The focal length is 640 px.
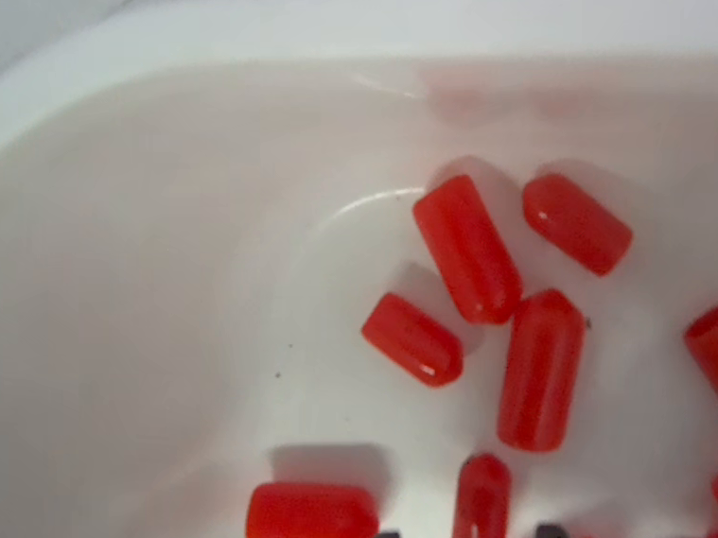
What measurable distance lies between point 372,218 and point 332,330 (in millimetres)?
22

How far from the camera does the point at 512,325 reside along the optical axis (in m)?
0.11

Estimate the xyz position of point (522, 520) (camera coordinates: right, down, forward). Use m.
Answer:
(0.030, 0.042, 0.117)

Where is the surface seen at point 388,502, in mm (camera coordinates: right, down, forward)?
(7, 40, 125)

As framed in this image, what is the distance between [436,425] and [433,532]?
0.02 metres

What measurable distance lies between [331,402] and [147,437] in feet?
0.10

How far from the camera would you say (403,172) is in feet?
0.37

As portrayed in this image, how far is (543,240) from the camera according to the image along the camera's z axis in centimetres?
10.6

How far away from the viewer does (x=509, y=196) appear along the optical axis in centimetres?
10.7

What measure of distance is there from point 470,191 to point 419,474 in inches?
2.00

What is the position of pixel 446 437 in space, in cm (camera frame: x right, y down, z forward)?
(1.7, 2.8, 11.9)

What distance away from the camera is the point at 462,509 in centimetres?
11.6

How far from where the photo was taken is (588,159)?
0.10 m

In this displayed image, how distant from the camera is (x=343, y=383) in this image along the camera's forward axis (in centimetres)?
12.5

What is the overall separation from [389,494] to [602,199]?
65mm

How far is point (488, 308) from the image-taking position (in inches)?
4.18

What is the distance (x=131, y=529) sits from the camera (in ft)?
0.37

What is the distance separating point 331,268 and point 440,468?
40 mm
